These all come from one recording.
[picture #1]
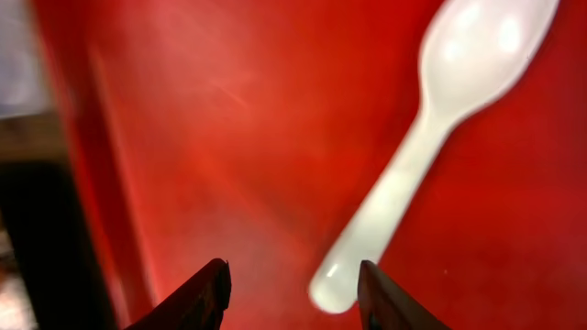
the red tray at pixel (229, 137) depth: 15 centimetres
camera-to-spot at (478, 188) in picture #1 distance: 12 centimetres
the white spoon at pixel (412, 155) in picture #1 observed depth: 12 centimetres
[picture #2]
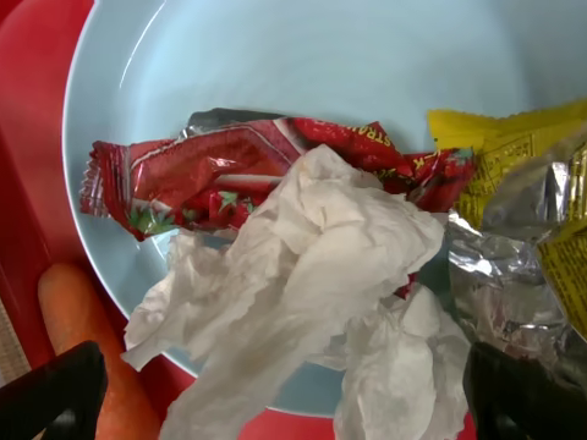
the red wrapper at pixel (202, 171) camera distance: 12 centimetres
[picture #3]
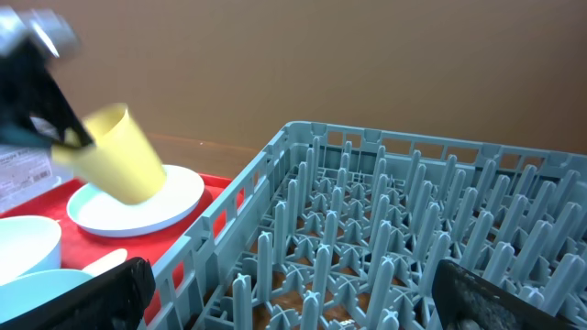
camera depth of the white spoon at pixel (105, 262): 32 centimetres
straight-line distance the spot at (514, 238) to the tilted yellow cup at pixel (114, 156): 47 centimetres
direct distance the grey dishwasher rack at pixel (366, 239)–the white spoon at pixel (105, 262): 31 centimetres
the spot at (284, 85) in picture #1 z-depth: 13 centimetres
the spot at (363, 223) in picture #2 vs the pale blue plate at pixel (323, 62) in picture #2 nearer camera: The spot at (363, 223) in picture #2
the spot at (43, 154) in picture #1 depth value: 19 centimetres
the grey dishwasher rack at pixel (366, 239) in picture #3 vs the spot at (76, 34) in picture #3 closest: The grey dishwasher rack at pixel (366, 239) in picture #3
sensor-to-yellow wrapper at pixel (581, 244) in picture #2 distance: 12 centimetres
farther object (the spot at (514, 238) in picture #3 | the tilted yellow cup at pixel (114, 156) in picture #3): The spot at (514, 238) in picture #3
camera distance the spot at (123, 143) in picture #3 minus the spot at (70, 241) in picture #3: -9 centimetres
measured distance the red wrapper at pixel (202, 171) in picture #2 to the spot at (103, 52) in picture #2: 6 centimetres
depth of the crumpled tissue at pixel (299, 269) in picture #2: 10 centimetres
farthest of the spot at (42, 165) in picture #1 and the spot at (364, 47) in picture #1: The spot at (42, 165) in picture #1
